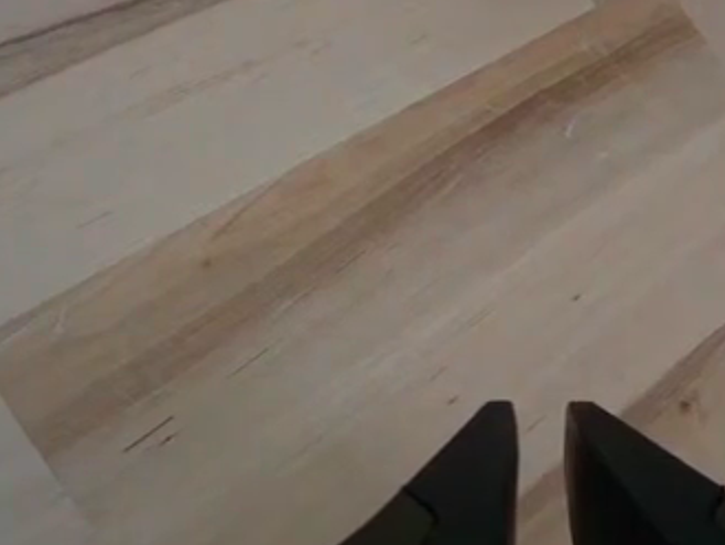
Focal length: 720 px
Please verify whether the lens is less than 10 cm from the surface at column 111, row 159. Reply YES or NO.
NO
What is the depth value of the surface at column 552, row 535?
16.0 cm
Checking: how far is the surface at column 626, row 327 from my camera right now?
17.7 cm
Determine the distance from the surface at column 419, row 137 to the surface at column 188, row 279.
6.6 cm
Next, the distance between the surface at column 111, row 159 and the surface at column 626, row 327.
12.9 cm
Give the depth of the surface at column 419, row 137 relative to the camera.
18.2 cm
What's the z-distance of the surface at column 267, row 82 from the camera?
18.0 cm
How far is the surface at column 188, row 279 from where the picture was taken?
16.4 cm
